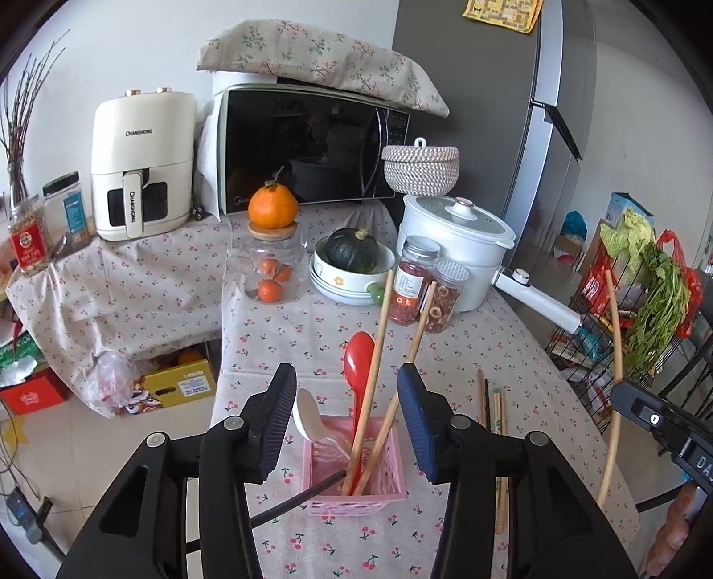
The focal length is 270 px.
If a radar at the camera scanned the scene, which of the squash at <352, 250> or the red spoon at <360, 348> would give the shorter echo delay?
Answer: the red spoon
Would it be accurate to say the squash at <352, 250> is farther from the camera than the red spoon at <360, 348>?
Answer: yes
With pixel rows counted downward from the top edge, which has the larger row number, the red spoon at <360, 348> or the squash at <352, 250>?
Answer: the red spoon
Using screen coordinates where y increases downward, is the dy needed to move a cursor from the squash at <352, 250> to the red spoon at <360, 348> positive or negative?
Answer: positive
